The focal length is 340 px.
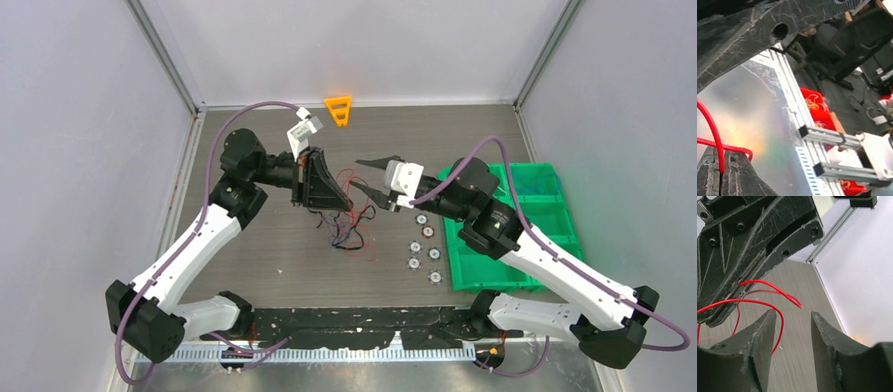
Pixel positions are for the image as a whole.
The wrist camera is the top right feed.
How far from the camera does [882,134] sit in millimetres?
3388

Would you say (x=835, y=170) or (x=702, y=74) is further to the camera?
(x=835, y=170)

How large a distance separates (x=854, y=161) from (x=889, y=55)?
3.463 metres

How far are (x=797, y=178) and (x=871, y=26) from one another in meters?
2.086

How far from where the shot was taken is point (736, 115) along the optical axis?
780 millimetres

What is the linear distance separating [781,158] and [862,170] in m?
0.276

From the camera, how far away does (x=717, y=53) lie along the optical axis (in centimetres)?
13.0

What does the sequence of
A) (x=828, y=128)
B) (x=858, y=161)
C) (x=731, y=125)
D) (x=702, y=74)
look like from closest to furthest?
(x=702, y=74), (x=731, y=125), (x=858, y=161), (x=828, y=128)

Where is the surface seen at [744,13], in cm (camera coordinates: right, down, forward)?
(-2.2, -3.5, 14.2)

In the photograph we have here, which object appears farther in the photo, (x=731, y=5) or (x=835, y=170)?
(x=835, y=170)

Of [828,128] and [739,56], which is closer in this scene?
[739,56]

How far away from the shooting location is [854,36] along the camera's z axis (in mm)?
2743

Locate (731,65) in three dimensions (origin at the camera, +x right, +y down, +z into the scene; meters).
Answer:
(-0.026, -0.013, 0.135)

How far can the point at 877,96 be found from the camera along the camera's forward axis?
404.0cm

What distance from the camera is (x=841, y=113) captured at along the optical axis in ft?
10.107

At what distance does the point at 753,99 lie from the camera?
871 mm

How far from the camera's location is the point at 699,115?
0.692 meters

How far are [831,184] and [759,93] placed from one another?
0.971 ft

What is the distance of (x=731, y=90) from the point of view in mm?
827

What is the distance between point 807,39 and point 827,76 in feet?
1.523

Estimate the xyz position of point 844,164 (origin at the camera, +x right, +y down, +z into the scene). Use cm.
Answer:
(12.6, 17.9, 94.4)

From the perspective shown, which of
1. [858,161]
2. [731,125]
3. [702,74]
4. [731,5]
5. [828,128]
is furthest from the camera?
[828,128]

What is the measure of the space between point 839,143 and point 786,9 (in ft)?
2.862
